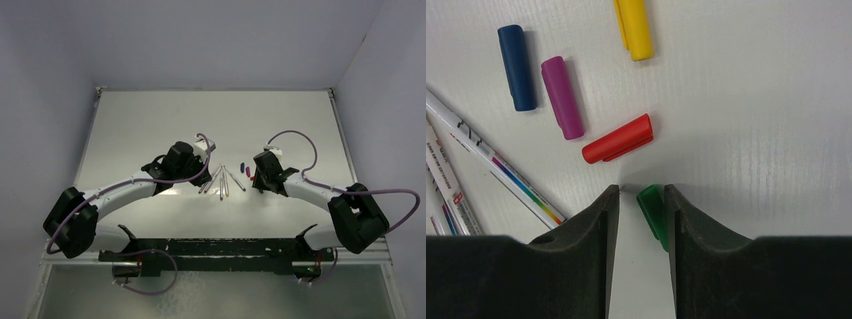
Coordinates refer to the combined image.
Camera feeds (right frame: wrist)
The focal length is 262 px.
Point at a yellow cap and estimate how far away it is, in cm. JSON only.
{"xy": [633, 26], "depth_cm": 11.7}
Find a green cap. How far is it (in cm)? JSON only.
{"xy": [652, 209], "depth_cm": 15.0}
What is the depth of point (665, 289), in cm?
17.4
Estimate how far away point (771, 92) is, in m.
0.125
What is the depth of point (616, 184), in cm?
15.4
